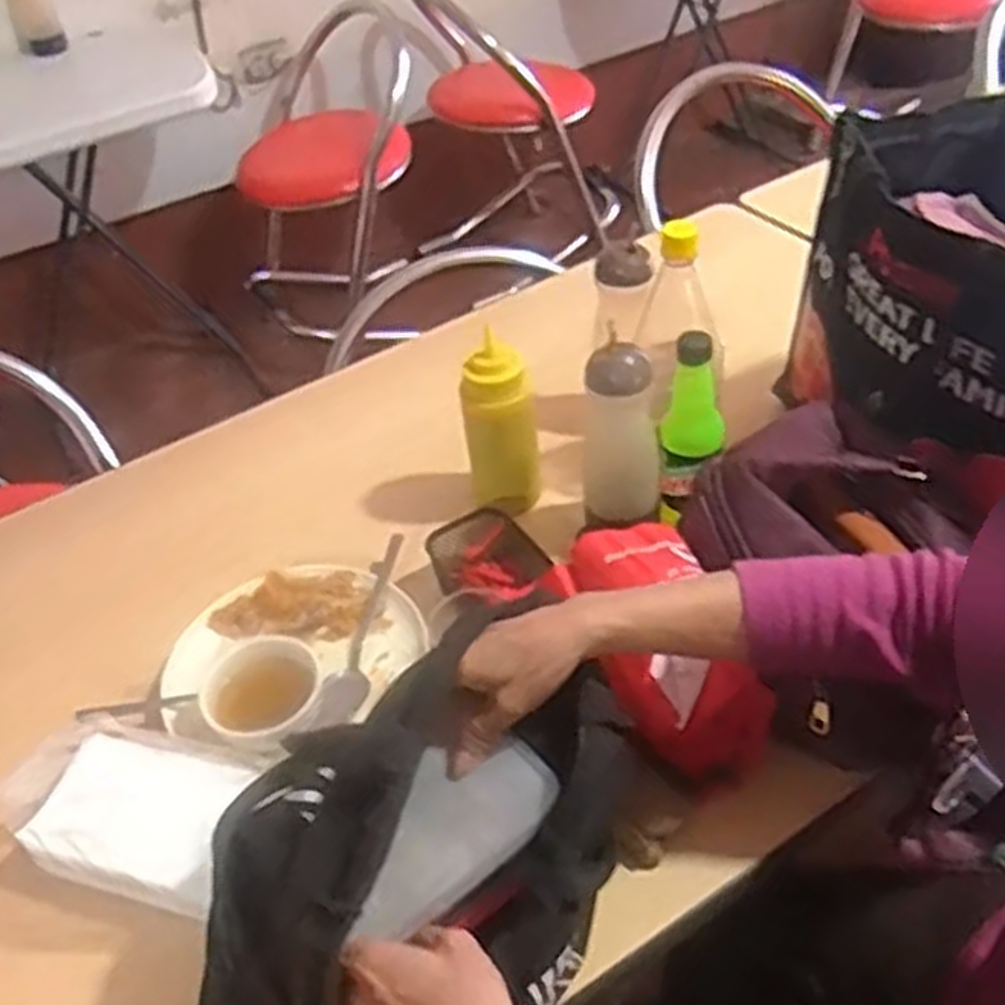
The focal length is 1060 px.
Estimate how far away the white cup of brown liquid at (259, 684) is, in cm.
86.8
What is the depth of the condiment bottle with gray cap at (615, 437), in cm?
94.8
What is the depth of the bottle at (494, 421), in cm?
100.1
